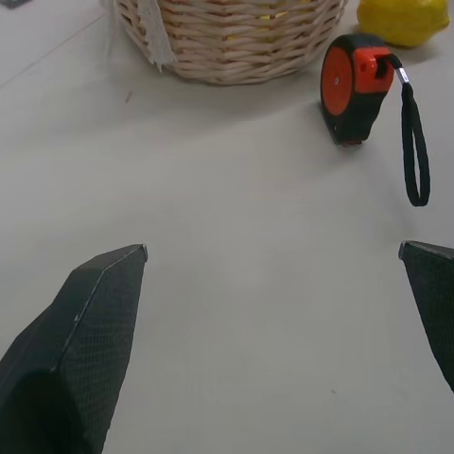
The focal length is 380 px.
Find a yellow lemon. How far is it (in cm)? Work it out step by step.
Location: (405, 23)
Endpoints: (359, 23), (448, 23)
Span in pixels = 448 - 359 = 89 px
Actual span: about 7.2 cm
Distance from the camera = focal length * actual span / span in pixels = 380 * 7.2 / 89 = 30.7 cm
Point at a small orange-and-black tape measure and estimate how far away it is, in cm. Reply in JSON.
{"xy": [358, 66], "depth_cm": 22.8}
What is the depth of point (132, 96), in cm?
29.8
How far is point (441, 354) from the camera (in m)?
0.084
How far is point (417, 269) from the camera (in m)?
0.094
